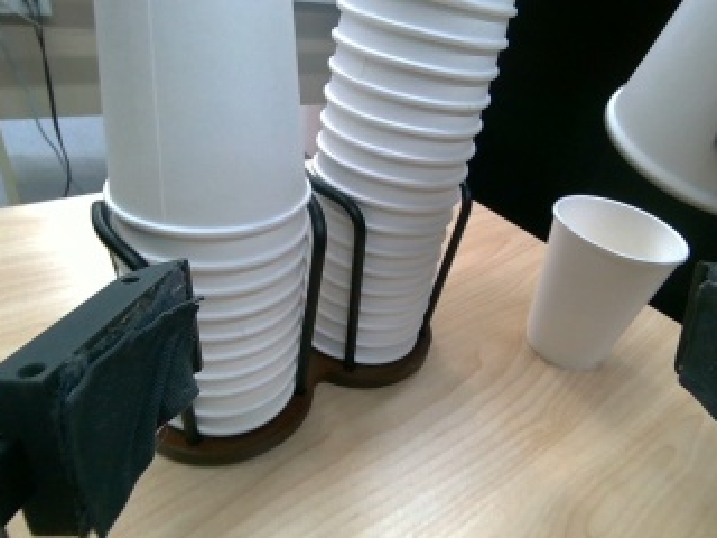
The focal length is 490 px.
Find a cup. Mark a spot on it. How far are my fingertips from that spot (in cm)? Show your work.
Where the fingertips would meet: at (431, 297), depth ≈ 11.2 cm
Cup: at (619, 238), depth ≈ 36.1 cm
Ahead = object depth - fingertip depth = 36.1 - 11.2 = 24.9 cm
Right of the fingertips ≈ 16.4 cm
Down from the fingertips ≈ -2.8 cm
Straight-line distance = sqrt(ahead^2 + right^2 + down^2) = sqrt(24.9^2 + 16.4^2 + (-2.8)^2) = 29.9 cm
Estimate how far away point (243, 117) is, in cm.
17.3
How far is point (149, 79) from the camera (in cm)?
16.1
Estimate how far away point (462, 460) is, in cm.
28.4
